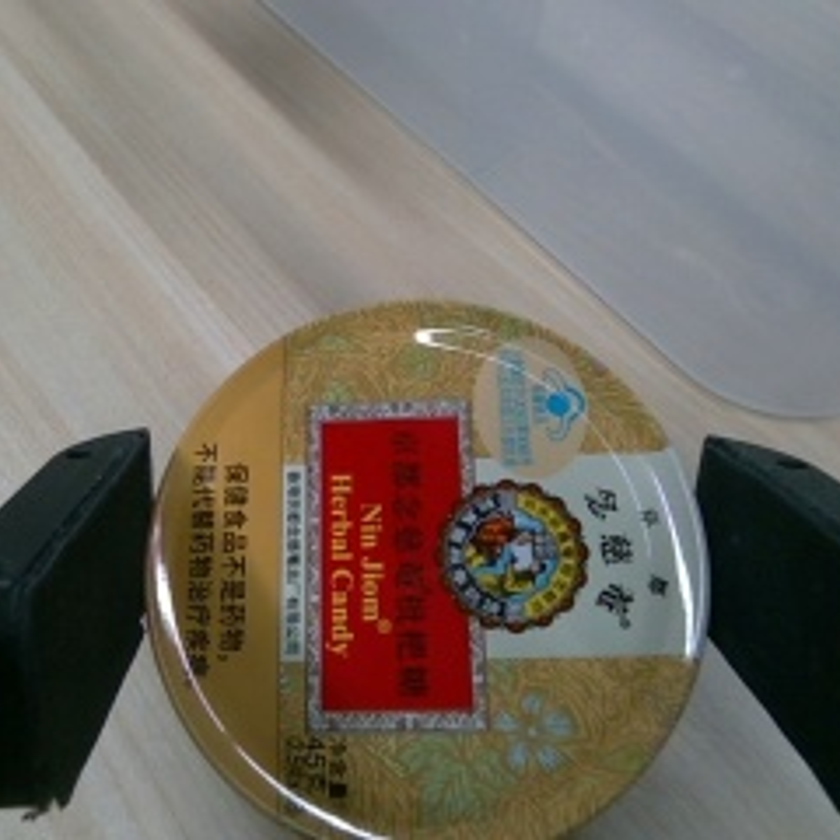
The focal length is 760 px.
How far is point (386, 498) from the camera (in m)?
0.09
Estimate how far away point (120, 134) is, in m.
0.18
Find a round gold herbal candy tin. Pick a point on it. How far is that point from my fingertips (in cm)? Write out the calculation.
Where the fingertips would meet: pixel (404, 478), depth ~ 11.2 cm
Round gold herbal candy tin: pixel (432, 561), depth ~ 8.6 cm
Forward = object depth - fingertip depth = 8.6 - 11.2 = -2.6 cm
Right of the fingertips ~ 0.1 cm
Down from the fingertips ~ 0.8 cm
Straight-line distance = sqrt(forward**2 + right**2 + down**2) = sqrt((-2.6)**2 + 0.1**2 + 0.8**2) = 2.7 cm
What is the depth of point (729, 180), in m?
0.17
